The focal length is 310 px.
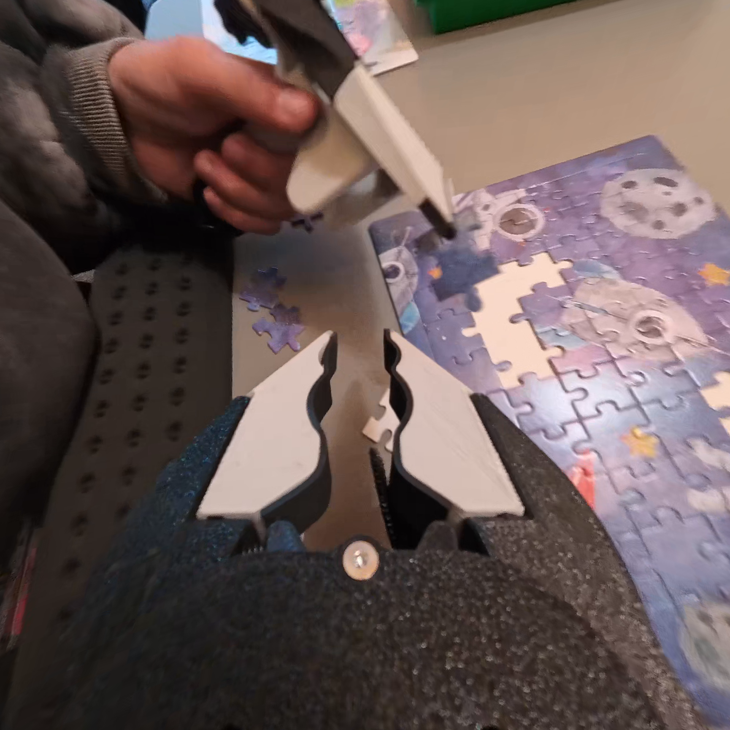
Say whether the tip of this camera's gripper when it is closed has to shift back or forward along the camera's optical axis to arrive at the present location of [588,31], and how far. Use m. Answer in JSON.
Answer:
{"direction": "forward", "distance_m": 0.119}

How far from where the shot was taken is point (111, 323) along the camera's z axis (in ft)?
0.69

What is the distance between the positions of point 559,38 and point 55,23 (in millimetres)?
372

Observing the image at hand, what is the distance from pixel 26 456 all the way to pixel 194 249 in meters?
0.16

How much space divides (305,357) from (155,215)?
208 mm

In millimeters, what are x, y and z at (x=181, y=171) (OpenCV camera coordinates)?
(-110, -116, 184)

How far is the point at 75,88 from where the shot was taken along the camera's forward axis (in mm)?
158

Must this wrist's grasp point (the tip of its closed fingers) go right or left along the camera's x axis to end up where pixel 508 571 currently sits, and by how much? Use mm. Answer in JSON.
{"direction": "right", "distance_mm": 24}

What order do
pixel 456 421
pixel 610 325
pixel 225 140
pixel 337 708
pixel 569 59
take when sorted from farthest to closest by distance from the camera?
pixel 569 59 > pixel 610 325 > pixel 225 140 > pixel 456 421 > pixel 337 708

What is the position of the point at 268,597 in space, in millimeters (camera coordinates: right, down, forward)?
(-15, 36, 47)

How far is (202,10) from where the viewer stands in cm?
40.0

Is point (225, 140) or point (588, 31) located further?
point (588, 31)

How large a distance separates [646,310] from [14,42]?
374mm

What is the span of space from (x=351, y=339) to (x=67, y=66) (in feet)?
0.67

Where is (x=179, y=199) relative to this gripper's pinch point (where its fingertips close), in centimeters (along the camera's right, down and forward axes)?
(-12.0, -9.3, 4.7)

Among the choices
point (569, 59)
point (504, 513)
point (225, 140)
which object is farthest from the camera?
point (569, 59)

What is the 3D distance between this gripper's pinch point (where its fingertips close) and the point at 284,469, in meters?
0.09

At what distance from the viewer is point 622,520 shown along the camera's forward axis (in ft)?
0.49

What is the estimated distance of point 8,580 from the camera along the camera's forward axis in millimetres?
170

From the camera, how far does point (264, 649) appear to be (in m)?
0.04

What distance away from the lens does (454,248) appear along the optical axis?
0.717 ft

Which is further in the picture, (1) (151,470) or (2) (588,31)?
(2) (588,31)

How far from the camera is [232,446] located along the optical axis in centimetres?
7.7

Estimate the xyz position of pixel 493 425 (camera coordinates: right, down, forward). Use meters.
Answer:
(0.035, 0.016, 0.083)

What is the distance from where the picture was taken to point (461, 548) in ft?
0.21

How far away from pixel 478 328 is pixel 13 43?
295mm
